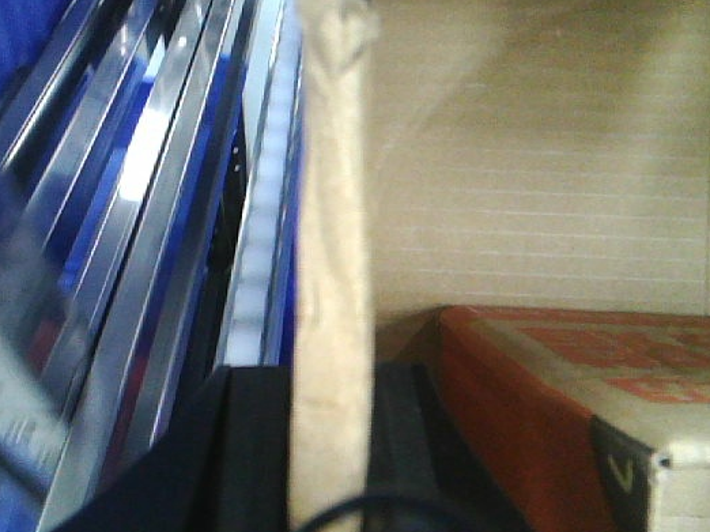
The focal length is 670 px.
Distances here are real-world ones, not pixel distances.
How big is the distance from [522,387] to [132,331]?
311 millimetres

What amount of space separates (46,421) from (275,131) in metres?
0.332

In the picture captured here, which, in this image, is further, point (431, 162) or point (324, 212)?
point (431, 162)

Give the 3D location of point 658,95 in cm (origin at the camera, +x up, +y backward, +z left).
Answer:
(7.0, -28.1, -12.3)

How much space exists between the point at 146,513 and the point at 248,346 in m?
0.384

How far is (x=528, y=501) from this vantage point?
0.201 m

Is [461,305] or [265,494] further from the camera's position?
[461,305]

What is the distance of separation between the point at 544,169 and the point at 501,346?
0.085 meters

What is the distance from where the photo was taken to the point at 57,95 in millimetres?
596

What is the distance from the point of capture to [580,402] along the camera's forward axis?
0.559 feet

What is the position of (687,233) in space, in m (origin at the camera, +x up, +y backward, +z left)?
(0.014, -0.286, -0.135)

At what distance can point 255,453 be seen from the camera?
8.9 cm

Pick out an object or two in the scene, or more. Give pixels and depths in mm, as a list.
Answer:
- red-printed carton (596, 372): 196 mm

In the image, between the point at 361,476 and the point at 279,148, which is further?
the point at 279,148

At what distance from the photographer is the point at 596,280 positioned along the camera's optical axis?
280mm

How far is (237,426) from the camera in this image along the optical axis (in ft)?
0.309

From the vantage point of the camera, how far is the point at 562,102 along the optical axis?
10.92 inches

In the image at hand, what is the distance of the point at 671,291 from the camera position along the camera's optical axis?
284 millimetres
